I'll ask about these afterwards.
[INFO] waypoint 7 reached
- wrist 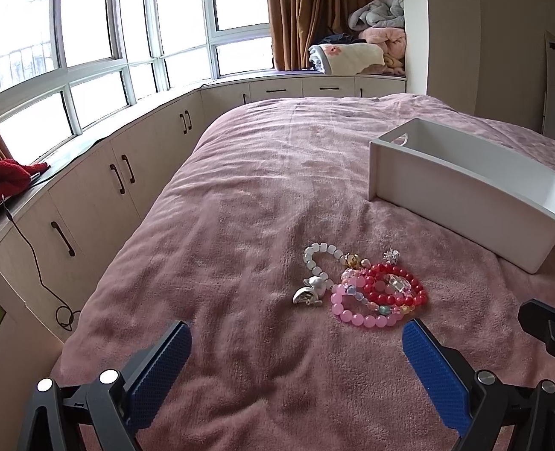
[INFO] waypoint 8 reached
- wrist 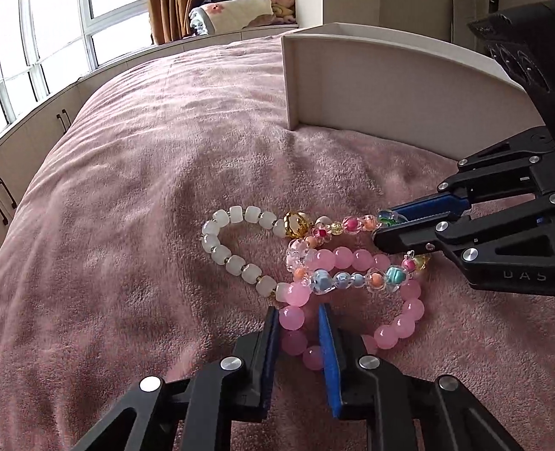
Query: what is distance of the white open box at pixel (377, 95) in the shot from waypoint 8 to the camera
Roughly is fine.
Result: 20 cm
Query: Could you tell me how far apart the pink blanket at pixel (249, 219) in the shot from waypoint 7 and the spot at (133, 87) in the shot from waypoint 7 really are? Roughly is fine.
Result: 212 cm
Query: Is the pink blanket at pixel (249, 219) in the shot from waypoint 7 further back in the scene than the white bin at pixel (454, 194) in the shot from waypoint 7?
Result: yes
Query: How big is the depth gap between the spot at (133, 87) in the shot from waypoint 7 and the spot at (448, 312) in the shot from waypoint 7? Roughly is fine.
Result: 150 cm
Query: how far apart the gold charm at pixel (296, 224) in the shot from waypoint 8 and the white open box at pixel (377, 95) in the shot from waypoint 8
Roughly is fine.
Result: 15 cm
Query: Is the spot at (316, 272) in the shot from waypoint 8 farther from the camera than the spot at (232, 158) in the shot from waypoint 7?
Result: no
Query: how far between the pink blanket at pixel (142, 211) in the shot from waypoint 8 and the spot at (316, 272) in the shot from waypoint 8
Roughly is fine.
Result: 13 cm
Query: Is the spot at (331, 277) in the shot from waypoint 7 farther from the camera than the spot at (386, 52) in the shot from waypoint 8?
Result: yes
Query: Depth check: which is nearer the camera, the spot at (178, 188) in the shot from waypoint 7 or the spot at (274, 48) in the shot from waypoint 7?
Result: the spot at (178, 188) in the shot from waypoint 7
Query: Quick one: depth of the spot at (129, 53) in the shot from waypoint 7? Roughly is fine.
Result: 159 cm
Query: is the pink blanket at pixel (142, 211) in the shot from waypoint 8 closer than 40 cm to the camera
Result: yes
